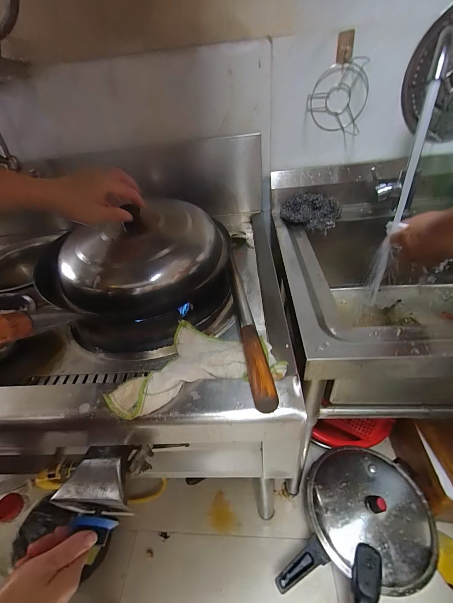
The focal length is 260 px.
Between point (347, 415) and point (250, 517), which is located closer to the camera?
point (347, 415)

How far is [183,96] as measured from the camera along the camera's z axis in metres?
0.709

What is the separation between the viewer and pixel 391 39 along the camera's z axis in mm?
616

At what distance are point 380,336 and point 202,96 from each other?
74.4 centimetres

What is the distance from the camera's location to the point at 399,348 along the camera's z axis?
14.11 inches

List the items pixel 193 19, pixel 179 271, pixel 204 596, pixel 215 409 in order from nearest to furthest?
1. pixel 215 409
2. pixel 179 271
3. pixel 193 19
4. pixel 204 596

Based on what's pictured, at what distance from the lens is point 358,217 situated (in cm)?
72.5

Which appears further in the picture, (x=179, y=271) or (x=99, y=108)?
(x=99, y=108)

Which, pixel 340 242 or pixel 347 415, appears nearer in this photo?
pixel 347 415

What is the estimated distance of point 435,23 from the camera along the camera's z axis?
0.550 m

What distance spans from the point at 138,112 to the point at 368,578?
128.5 cm

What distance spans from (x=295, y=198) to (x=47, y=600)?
0.844 m

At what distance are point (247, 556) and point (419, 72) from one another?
137.2cm

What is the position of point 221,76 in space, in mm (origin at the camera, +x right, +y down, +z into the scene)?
(-13, -569, 666)

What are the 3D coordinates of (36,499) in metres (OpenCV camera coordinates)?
(-0.470, 0.491, 0.652)

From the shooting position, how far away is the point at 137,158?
0.782 m

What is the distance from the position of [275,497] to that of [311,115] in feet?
3.819

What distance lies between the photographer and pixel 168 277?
0.423 meters

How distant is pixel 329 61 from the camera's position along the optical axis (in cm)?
59.7

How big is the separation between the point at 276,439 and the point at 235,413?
65mm

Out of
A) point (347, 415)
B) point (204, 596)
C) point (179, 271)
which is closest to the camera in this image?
point (179, 271)

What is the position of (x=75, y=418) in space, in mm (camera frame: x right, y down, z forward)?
(-188, 146, 328)

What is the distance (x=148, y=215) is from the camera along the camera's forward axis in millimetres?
473
